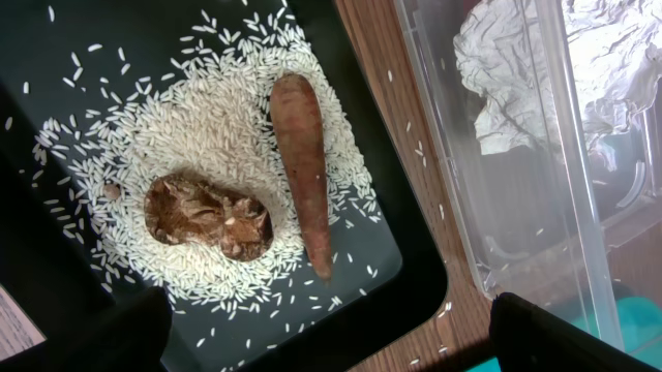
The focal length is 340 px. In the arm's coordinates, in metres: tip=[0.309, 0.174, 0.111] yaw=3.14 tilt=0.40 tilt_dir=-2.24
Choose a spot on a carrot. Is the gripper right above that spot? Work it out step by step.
Carrot: pixel (295, 107)
Where the gripper would land: (282, 216)
Error right in the image: about 0.005 m
Error up in the image: about 0.063 m
Image right, in the arm's axes = (cos(yaw), sin(yaw)) = (cos(3.14), sin(3.14)) = (-1.000, 0.002)
Image up, in the arm's axes = (-sin(yaw), cos(yaw)) = (-0.002, -1.000)
Move = error right * image right + error up * image up = 0.005 * (-1.000, 0.002) + 0.063 * (-0.002, -1.000) = (-0.005, -0.063) m
Goal = tip + move = (0.309, 0.174) + (-0.005, -0.063) = (0.304, 0.111) m
Length of the move = sqrt((-0.005)^2 + (-0.063)^2) = 0.063 m
Lined up (within 0.02 m)? 0.063 >= 0.02, so no
